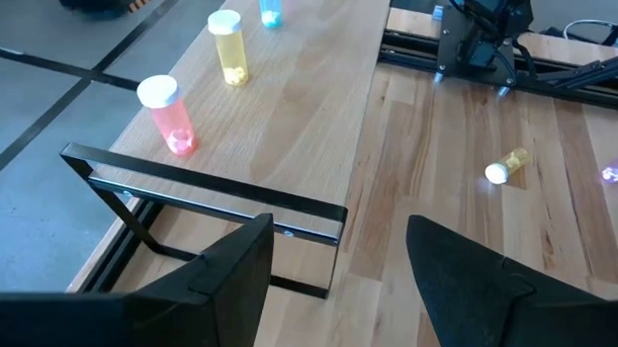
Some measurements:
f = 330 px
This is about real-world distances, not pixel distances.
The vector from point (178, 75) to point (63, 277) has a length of 48.2 in.
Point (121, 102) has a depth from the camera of 65.4 in.
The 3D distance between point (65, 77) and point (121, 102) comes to 15.9 in.
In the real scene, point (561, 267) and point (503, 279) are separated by 15.8 in, point to point.
